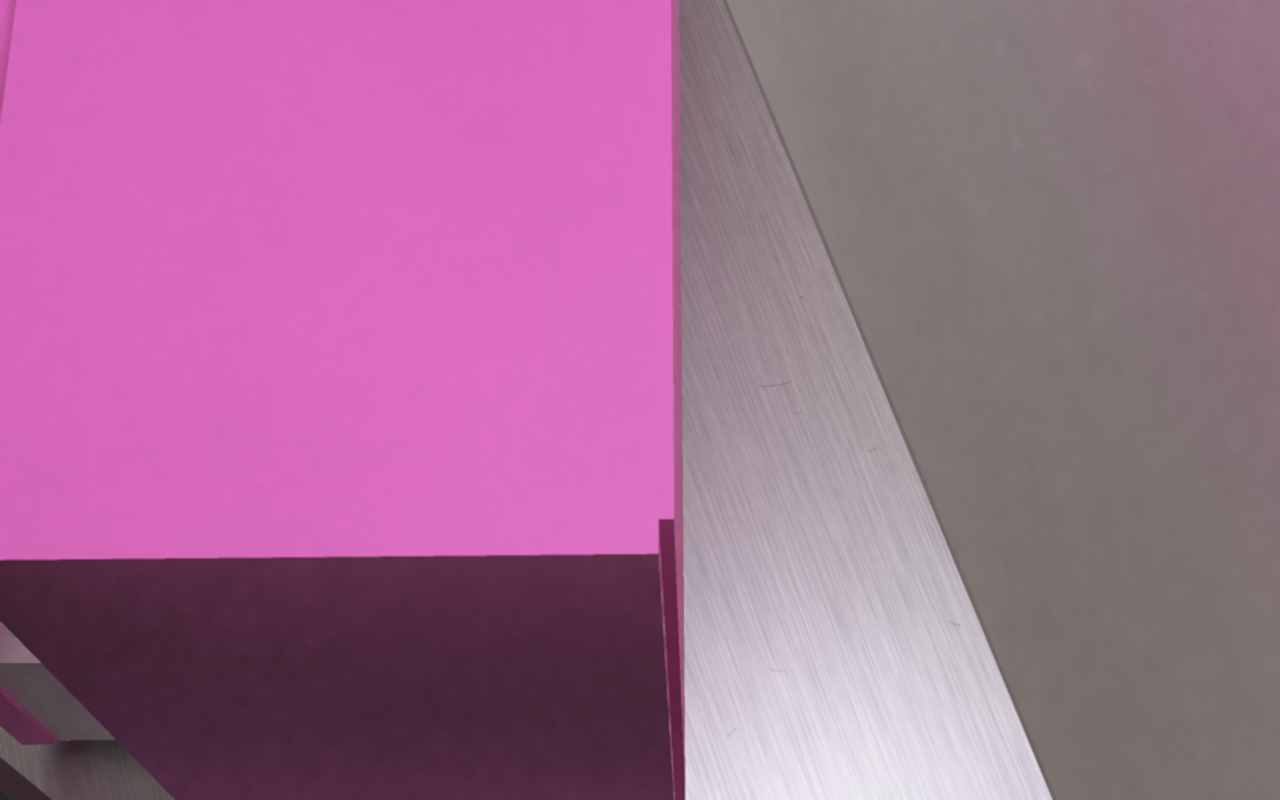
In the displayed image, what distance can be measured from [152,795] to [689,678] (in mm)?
189

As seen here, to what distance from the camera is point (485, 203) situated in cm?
53.0

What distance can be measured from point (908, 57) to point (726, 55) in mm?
340

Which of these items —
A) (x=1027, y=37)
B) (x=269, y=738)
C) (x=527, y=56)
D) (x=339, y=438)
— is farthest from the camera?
(x=1027, y=37)

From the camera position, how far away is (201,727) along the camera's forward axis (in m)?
0.63

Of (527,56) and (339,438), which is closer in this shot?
(339,438)

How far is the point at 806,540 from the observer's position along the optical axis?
0.79 m

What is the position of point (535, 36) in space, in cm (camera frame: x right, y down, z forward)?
(-2.6, -9.0, 54.8)

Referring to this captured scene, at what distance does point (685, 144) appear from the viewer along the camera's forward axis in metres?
0.86

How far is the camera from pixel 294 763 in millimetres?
672

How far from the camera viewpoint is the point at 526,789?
27.71 inches

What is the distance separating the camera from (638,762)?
67.1 cm

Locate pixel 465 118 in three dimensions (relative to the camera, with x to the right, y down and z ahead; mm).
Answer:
(-42, -69, 540)

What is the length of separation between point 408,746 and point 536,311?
0.614ft

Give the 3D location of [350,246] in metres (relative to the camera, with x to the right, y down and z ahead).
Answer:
(-0.069, -0.036, 0.527)

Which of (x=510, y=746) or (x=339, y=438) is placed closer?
(x=339, y=438)

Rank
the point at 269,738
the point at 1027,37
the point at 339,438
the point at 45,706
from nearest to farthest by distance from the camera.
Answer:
the point at 339,438, the point at 269,738, the point at 45,706, the point at 1027,37

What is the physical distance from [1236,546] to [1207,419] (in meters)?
0.06

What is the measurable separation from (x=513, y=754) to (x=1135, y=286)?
0.41 meters

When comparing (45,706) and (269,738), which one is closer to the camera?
(269,738)

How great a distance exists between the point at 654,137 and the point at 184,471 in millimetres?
137

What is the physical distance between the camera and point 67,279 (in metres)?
0.53

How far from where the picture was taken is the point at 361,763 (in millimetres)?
672
